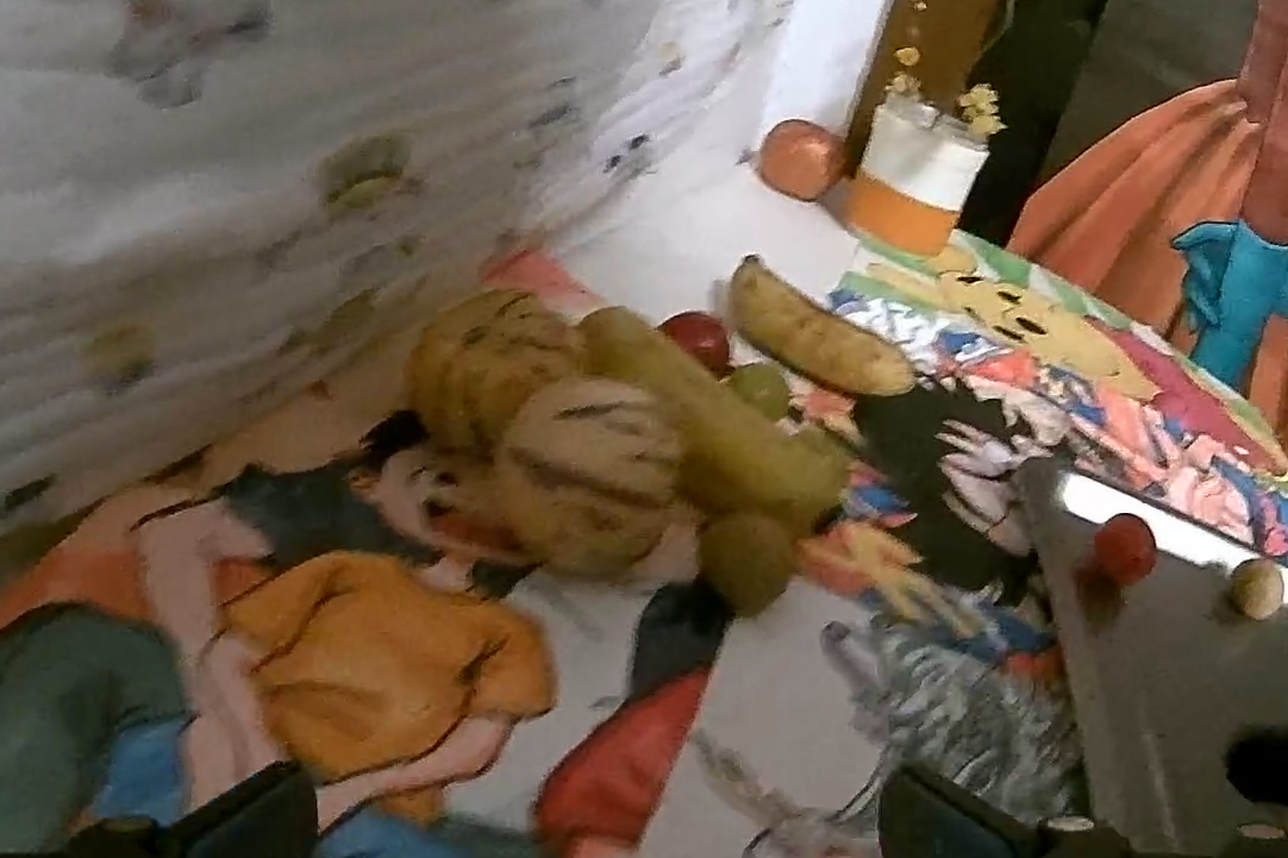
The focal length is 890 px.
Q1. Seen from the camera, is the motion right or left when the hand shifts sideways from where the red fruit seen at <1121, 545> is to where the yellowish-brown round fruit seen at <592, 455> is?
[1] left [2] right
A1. 1

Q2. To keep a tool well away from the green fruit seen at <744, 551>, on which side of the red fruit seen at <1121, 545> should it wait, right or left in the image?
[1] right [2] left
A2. 1

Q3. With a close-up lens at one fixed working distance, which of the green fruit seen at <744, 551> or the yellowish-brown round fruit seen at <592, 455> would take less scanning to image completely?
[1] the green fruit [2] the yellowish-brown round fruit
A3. 1

